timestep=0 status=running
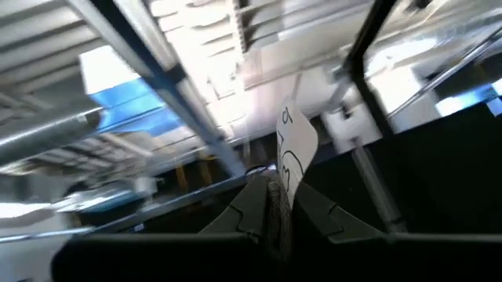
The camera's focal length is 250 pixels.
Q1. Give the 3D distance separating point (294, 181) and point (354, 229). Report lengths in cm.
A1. 2.5 centimetres.

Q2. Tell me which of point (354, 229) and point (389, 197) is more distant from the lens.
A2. Point (389, 197).

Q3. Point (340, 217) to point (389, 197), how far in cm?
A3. 140.9 centimetres.

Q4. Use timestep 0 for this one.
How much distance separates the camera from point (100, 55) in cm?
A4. 145.2 centimetres.

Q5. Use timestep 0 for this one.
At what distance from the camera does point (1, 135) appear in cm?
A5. 158.3 centimetres.

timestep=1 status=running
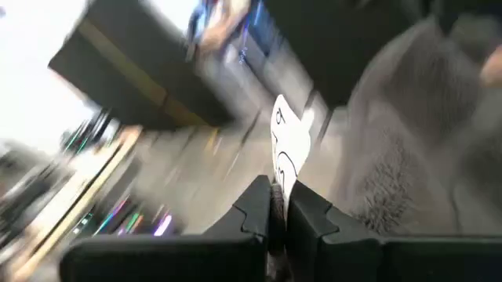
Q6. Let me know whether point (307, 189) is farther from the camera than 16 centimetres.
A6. No.

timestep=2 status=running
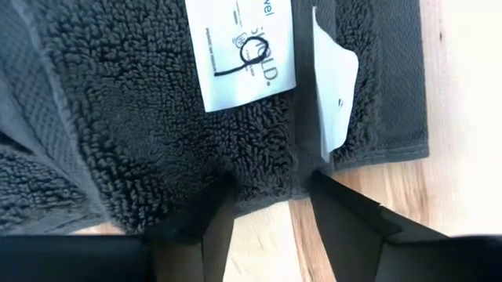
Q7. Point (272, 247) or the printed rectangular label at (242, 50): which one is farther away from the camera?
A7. Point (272, 247).

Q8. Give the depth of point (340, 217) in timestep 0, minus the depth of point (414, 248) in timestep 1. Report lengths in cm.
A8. 3.2 centimetres.

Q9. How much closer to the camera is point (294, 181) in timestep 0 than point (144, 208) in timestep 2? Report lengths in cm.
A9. 2.2 centimetres.

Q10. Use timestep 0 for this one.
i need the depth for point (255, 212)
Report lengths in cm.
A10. 6.9 centimetres.

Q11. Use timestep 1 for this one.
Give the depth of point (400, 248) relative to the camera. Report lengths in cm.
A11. 3.5 centimetres.

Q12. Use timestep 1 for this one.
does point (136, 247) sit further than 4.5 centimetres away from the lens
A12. No.

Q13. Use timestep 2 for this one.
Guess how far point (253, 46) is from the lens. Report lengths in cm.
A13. 9.6 centimetres.

